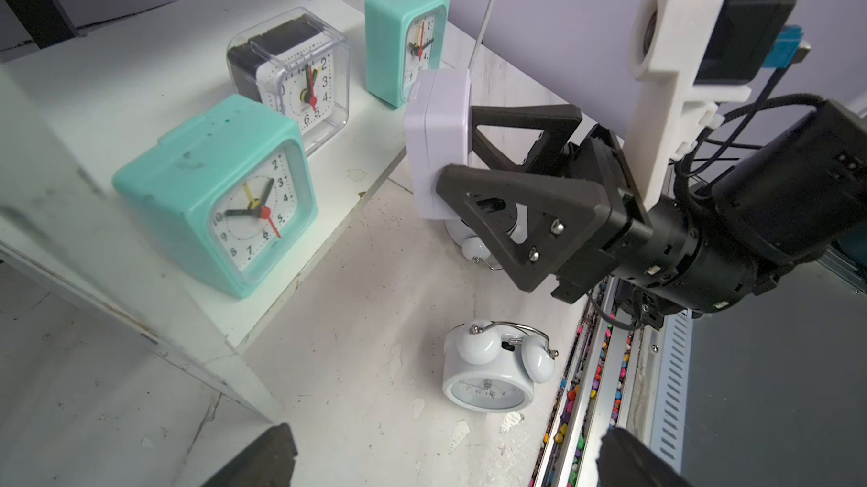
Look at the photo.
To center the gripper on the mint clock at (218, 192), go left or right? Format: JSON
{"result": "left"}
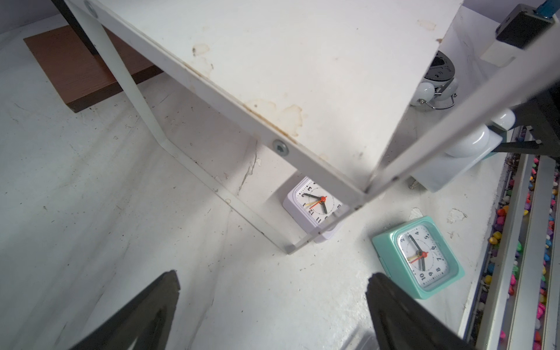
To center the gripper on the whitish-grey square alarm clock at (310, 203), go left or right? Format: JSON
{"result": "right"}
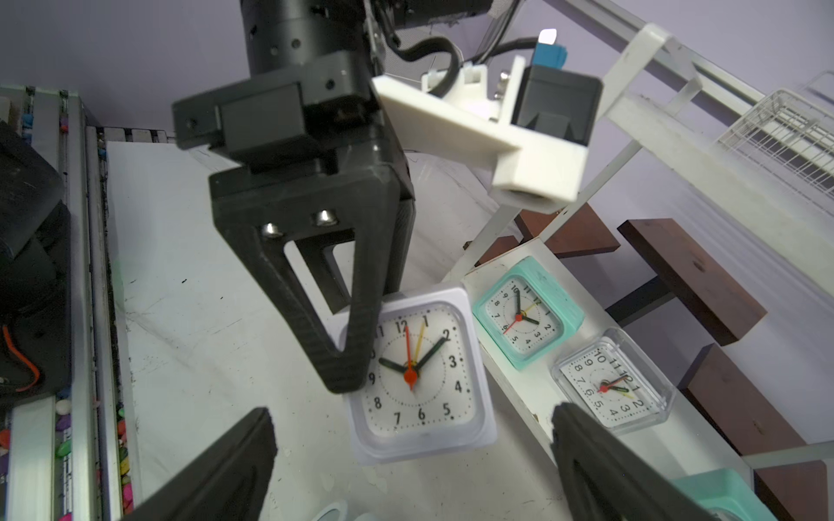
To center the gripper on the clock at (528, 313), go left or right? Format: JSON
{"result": "right"}
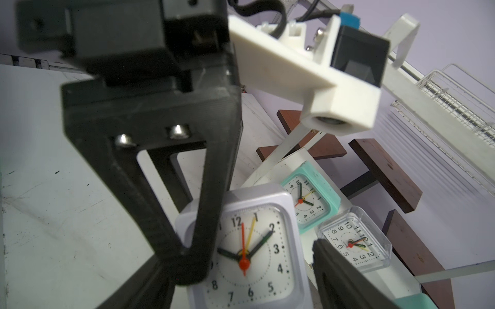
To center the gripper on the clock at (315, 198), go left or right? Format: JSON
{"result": "right"}
